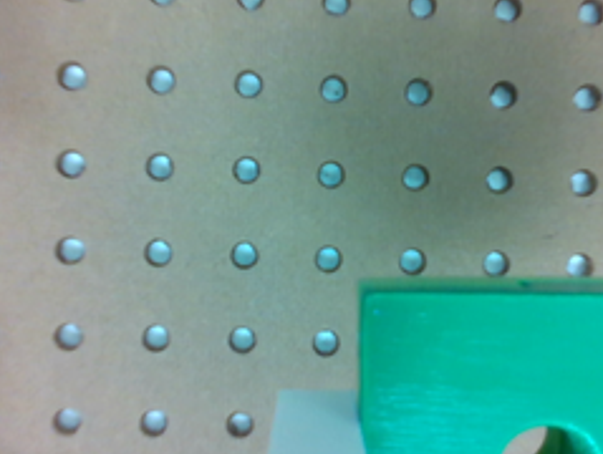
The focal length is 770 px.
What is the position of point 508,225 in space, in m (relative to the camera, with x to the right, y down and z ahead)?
(0.063, 0.000, 0.231)

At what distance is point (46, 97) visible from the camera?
0.229m

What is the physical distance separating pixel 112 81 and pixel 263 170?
0.166 feet

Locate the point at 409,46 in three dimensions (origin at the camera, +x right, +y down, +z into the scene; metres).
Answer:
(0.032, -0.054, 0.228)

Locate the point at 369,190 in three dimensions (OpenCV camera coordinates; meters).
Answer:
(0.020, -0.011, 0.231)

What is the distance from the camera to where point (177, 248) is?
23.2 cm

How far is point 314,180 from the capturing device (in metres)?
0.231

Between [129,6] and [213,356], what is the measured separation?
106mm

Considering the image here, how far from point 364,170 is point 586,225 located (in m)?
0.070

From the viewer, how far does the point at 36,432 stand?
0.777ft

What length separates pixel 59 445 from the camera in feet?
0.778

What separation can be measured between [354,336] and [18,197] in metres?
0.107

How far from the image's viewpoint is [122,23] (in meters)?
0.228

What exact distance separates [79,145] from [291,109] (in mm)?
63

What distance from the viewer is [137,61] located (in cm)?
22.8

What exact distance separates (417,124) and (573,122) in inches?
1.86

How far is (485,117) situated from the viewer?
0.229 m

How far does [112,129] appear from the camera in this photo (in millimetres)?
230
